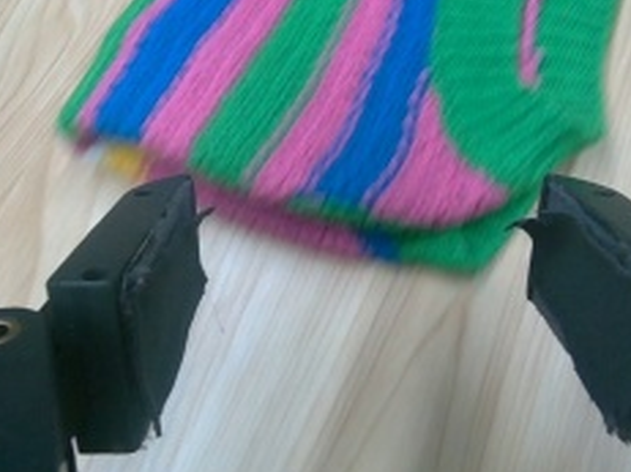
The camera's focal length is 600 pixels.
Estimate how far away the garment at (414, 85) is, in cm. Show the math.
Physical span ≈ 15.1 cm
Opposite edges: (77, 85), (602, 85)
Span in pixels = 602 − 77 = 525 px
Depth = focal length × physical span / span in pixels = 600 × 15.1 / 525 = 17.3 cm
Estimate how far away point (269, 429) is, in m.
0.136
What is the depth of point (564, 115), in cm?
15.0
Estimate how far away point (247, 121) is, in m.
0.159
